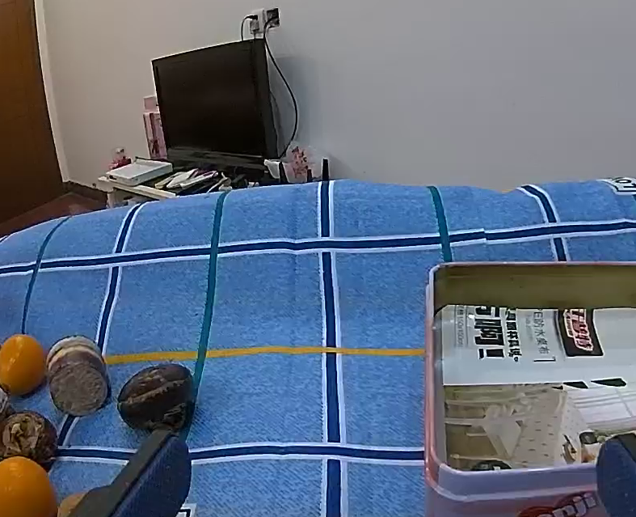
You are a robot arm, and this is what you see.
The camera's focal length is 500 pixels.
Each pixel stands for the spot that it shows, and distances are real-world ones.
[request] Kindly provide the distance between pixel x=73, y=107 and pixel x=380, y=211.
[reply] 3928 mm
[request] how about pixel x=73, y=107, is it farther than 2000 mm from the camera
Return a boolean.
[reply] true
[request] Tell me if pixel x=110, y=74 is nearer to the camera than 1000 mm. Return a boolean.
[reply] false
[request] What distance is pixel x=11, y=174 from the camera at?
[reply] 3732 mm
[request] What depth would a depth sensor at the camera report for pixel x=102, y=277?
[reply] 344 mm
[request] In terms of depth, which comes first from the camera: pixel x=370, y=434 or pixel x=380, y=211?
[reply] pixel x=370, y=434
